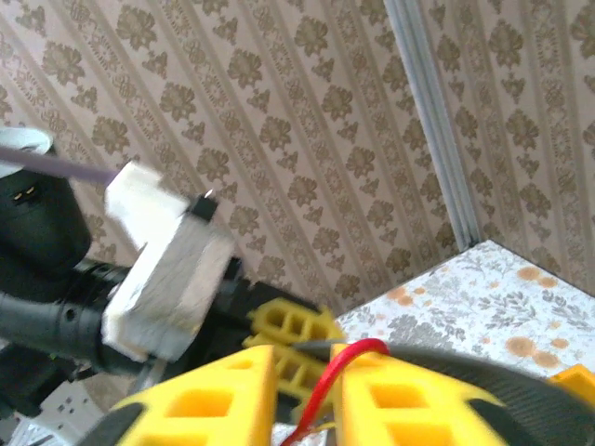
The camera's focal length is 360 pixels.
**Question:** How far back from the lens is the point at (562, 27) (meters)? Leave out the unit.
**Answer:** 0.435

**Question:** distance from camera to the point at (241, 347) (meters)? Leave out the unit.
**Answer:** 0.169

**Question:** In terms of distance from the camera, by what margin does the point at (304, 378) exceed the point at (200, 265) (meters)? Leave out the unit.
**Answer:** 0.049

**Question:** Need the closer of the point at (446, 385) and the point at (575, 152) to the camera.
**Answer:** point at (446, 385)

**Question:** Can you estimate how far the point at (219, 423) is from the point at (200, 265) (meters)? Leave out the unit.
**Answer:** 0.068

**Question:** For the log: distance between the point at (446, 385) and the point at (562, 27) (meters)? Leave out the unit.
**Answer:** 0.538

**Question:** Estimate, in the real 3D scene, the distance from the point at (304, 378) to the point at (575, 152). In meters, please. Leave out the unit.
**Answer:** 0.537

